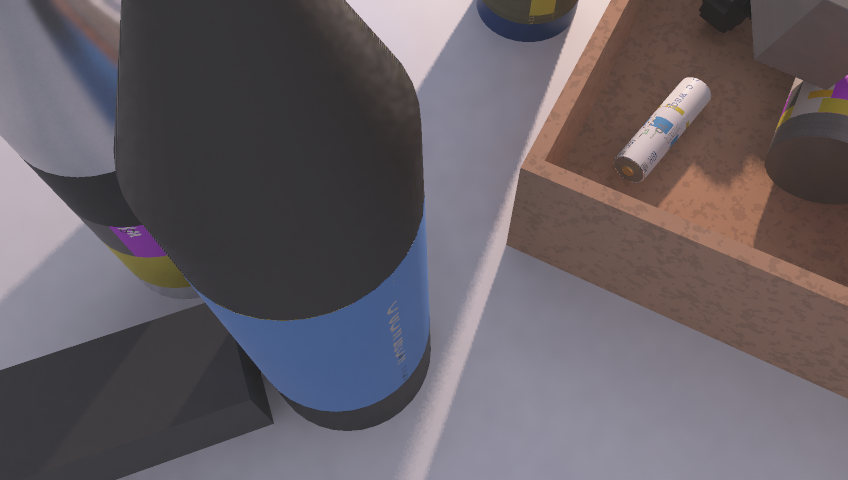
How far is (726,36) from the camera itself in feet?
1.386

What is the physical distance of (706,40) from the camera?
42.2cm

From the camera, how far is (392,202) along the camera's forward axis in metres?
0.172

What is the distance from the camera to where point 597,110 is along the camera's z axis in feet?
1.319

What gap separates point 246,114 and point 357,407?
0.180 metres

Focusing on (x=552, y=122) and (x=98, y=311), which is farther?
(x=98, y=311)

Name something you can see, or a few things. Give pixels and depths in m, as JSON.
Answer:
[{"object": "battery", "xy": [662, 130], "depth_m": 0.374}]

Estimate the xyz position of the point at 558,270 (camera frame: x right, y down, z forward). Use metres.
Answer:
(0.067, 0.015, 0.364)

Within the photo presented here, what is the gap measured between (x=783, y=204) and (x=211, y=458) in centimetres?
30.6

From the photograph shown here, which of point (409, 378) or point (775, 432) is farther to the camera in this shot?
point (775, 432)

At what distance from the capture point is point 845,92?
1.126 feet

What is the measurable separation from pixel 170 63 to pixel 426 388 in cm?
23.5

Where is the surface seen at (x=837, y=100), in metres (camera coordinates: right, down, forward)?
(0.194, -0.065, 0.342)

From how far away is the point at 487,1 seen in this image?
16.40 inches

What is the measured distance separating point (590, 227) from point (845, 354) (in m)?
0.116

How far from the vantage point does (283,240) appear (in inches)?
6.32

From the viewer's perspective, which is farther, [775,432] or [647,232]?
[775,432]

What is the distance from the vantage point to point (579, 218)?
31.5 centimetres
